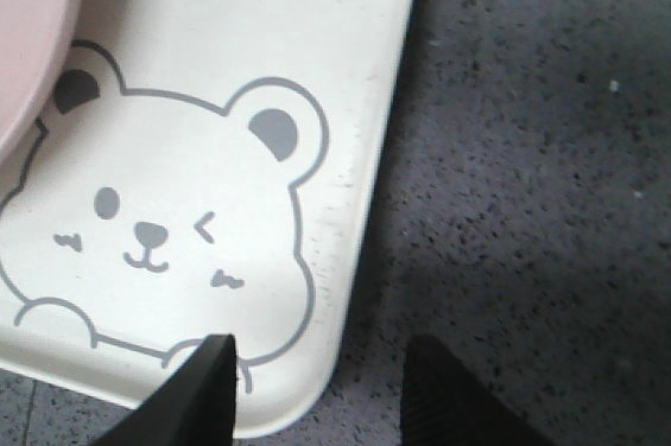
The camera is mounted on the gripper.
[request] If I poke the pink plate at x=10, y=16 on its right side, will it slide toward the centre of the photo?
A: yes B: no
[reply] B
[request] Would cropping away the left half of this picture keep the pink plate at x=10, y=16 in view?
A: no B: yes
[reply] A
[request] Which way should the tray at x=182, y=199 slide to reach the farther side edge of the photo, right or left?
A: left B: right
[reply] B
